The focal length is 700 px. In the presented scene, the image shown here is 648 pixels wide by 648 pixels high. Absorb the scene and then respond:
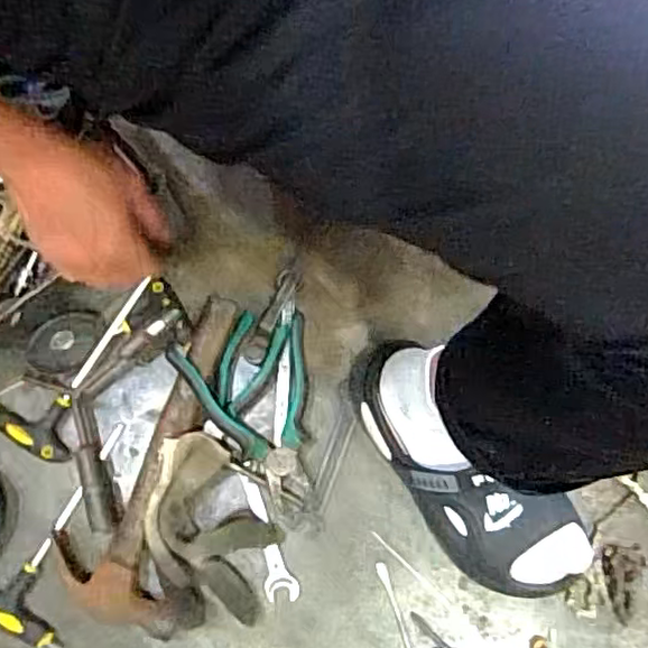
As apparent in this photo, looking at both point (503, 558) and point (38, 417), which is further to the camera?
point (38, 417)

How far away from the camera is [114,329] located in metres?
0.705

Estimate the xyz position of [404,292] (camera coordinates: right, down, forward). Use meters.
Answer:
(0.083, -0.032, 0.721)

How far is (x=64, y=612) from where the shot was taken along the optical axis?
0.642m

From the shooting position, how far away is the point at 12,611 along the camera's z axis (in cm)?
64.2

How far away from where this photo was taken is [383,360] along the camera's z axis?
0.643m

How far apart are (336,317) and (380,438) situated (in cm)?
13.6

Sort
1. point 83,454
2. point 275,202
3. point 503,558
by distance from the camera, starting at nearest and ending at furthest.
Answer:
point 503,558 < point 83,454 < point 275,202

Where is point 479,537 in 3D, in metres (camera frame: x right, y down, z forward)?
(0.139, 0.191, 0.604)

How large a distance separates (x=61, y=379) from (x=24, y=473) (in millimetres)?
97

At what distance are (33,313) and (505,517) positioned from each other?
18.21 inches

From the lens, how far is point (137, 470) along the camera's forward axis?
693 millimetres

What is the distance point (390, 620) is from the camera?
0.637 meters

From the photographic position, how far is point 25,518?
0.675 meters

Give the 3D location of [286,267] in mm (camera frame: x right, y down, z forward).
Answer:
(-37, -55, 715)

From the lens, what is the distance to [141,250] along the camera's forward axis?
0.564 m

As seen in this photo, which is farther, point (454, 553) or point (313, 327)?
point (313, 327)

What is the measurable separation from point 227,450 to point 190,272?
190 mm

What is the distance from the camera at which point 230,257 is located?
0.736 m

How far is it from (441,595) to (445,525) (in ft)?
0.262

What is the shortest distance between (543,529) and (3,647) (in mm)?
506

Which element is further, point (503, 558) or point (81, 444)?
point (81, 444)

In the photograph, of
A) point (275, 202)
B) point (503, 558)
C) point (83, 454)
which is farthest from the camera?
point (275, 202)
